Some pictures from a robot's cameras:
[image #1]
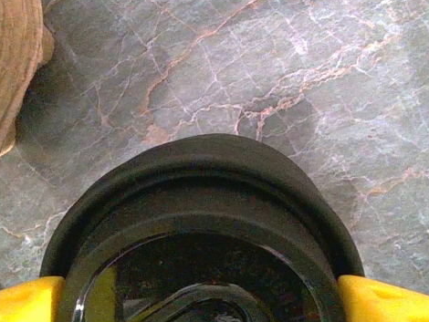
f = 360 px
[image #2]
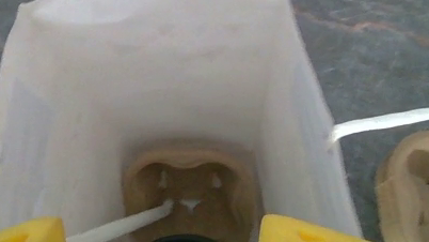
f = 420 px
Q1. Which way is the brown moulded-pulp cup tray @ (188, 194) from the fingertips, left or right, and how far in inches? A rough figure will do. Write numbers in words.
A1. Right: one inch.

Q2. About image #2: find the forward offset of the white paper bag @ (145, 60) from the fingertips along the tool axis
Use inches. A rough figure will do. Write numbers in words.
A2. Five inches.

